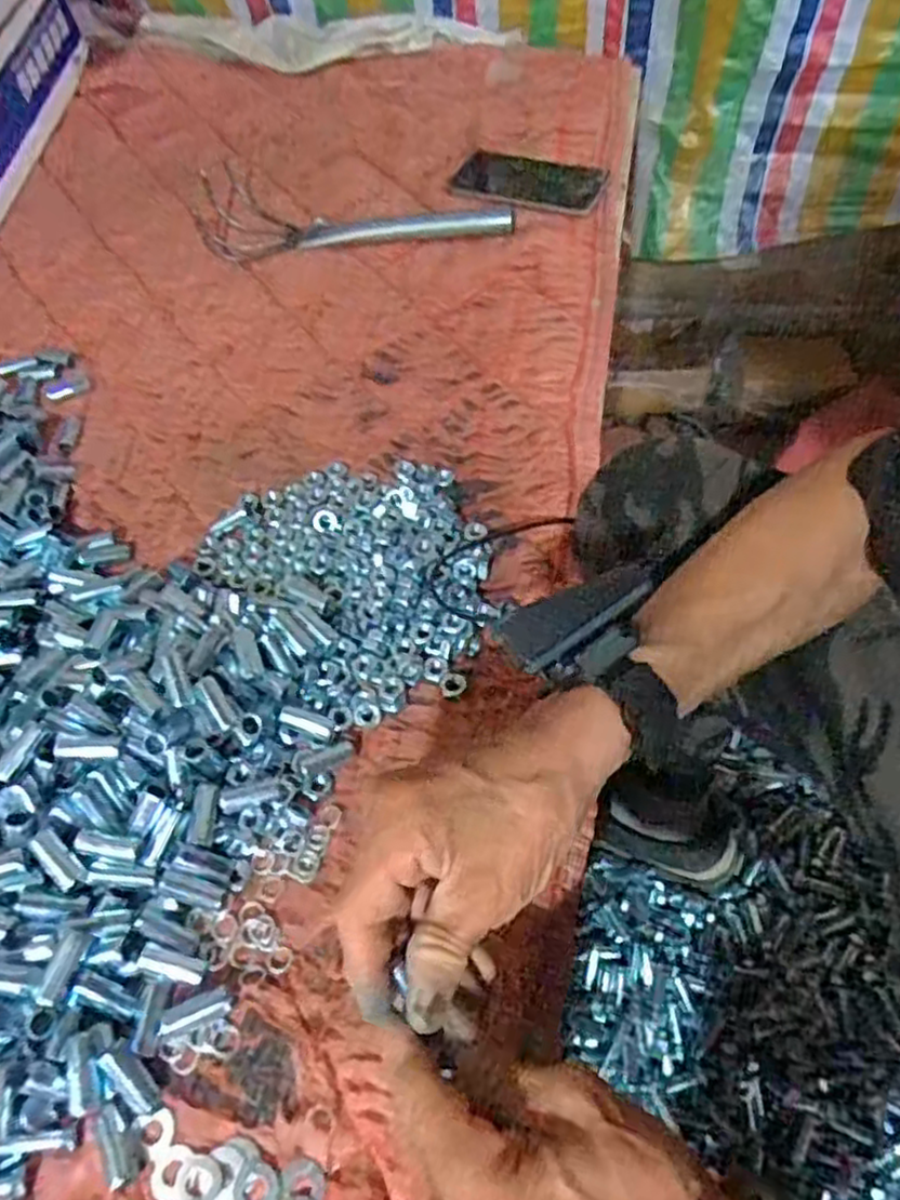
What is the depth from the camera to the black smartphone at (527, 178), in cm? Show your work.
Opposite edges: (454, 172), (600, 194)
True size across the view ≈ 15.0 cm
Size in the image = √((600 − 454)² + (194 − 172)²) = 148 px
Focal length ≈ 790 px
Depth = focal length × true size / size in the image = 790 × 15.0 / 148 = 80.1 cm
